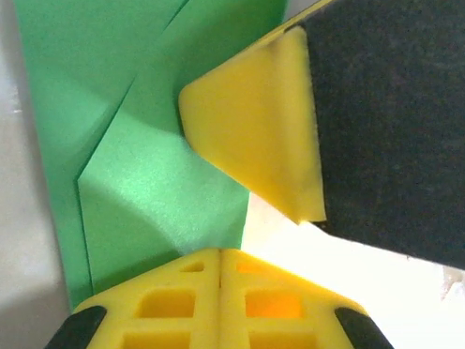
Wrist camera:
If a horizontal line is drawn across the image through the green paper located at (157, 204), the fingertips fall below it.
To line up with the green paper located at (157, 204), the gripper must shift left.
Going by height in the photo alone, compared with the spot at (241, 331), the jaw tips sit higher.
